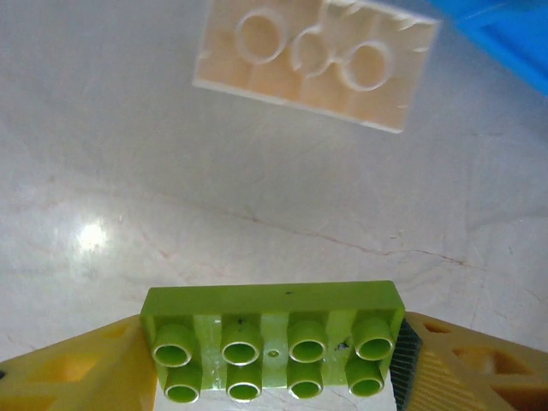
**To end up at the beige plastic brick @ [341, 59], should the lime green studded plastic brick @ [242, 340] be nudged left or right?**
right

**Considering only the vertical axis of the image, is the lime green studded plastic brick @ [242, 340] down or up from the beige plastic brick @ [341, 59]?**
down

